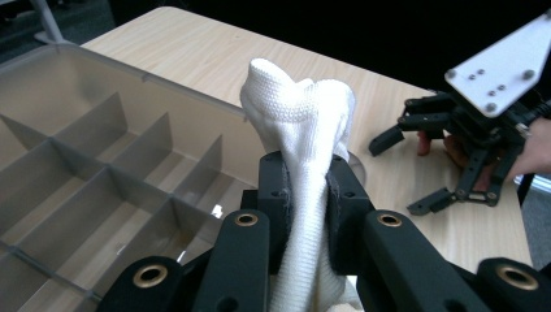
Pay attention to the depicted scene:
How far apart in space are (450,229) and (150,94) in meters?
0.318

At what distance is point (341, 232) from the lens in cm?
7.8

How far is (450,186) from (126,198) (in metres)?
0.335

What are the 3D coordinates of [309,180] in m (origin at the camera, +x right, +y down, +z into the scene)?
(0.011, 0.007, 0.089)

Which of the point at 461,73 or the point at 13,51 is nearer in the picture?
the point at 461,73

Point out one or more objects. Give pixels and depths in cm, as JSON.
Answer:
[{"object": "white sock", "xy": [299, 138], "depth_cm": 9.7}]

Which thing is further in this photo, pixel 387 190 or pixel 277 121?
pixel 387 190

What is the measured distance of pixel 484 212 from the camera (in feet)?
0.974

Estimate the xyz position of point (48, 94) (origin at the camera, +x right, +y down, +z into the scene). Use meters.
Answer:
(-0.221, -0.060, 0.272)

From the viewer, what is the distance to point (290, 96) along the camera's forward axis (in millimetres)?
98

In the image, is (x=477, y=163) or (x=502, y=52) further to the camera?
(x=477, y=163)

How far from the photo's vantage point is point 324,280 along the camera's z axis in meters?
0.082

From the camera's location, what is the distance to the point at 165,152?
0.288 metres

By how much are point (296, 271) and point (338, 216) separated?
0.063ft

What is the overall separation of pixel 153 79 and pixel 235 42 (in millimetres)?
248

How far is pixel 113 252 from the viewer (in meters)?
0.225

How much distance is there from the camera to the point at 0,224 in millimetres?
219

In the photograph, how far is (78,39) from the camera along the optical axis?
159.9 cm
